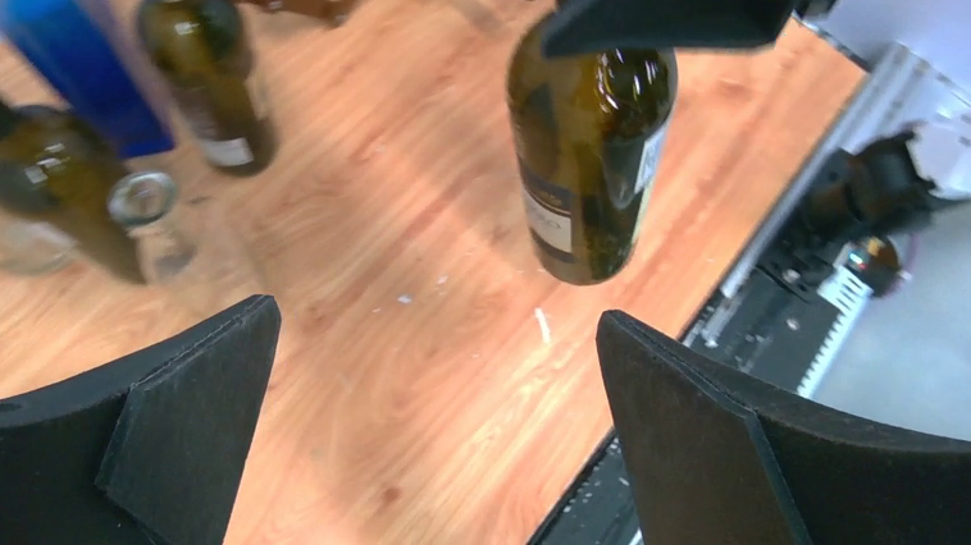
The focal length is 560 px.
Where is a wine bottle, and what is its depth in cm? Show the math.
Pixel: (191, 32)
Edge pixels: (161, 69), (244, 24)
Apparent size = √((244 − 161)² + (69 − 24)²) = 94 px
Physical size ≈ 6.5 cm
Depth = focal length × physical size / apparent size = 560 × 6.5 / 94 = 38.7 cm
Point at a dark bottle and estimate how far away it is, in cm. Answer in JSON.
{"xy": [592, 100], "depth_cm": 22.3}
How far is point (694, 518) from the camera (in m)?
0.089
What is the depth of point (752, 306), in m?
0.576
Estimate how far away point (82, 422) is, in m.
0.070
